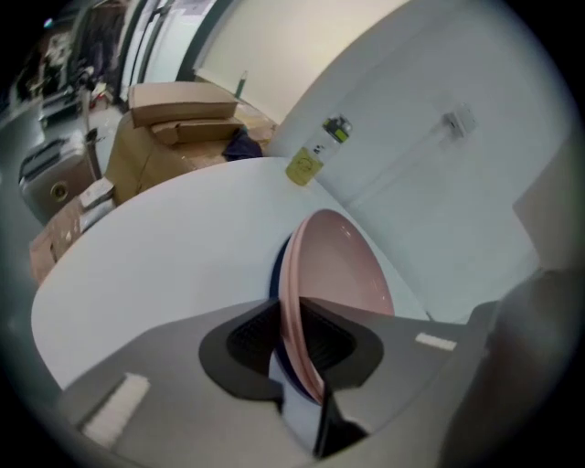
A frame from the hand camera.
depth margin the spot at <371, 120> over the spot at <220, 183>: 10.1 cm.
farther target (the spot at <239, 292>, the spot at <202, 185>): The spot at <202, 185>.
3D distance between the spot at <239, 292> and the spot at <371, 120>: 50.1 cm.
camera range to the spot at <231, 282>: 13.2 cm.
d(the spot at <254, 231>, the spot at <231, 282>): 7.6 cm.
